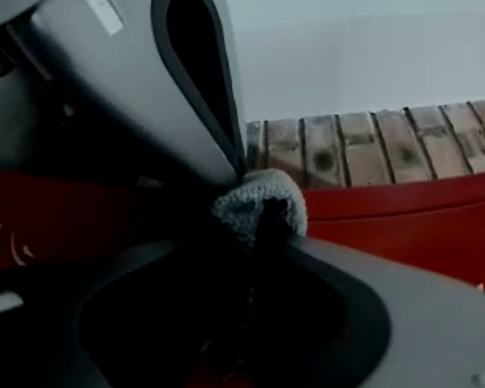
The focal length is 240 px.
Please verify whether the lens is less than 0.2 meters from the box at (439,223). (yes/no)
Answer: yes
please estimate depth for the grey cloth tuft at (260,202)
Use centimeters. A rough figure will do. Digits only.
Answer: 9
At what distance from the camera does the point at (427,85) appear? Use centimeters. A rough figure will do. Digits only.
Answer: 29
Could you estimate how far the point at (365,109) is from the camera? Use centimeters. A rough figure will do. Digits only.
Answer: 35
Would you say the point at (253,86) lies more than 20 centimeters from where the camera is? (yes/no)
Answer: yes
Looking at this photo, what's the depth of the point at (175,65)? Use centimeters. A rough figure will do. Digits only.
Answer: 8
